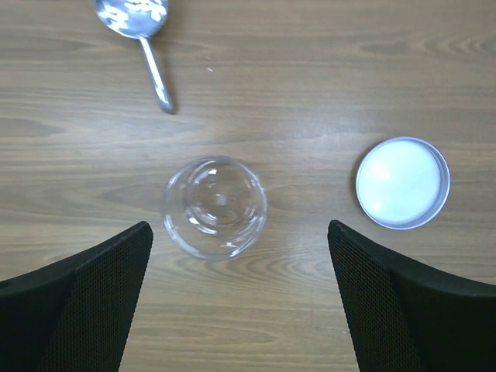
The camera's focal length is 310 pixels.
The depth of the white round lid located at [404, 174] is 0.29 m.
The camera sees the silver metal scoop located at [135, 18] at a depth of 0.25 m.
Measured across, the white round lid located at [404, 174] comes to 0.09 m.
